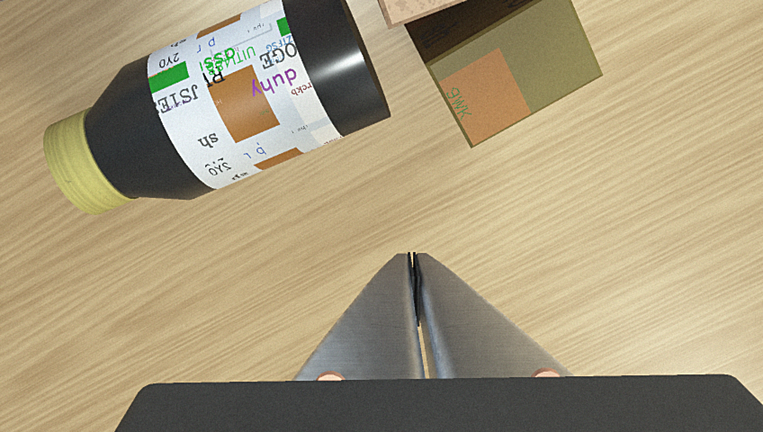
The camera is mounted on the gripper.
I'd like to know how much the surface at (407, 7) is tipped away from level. 0 degrees.
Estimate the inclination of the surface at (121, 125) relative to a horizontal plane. 38 degrees.
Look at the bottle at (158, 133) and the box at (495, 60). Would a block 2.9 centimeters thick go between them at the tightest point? No.
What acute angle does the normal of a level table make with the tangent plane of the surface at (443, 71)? 90 degrees.
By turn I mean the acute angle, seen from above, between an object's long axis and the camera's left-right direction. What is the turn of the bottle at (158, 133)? 22 degrees.
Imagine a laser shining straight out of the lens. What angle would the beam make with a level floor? 64 degrees.
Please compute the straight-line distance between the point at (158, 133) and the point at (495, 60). 9.0 centimeters.
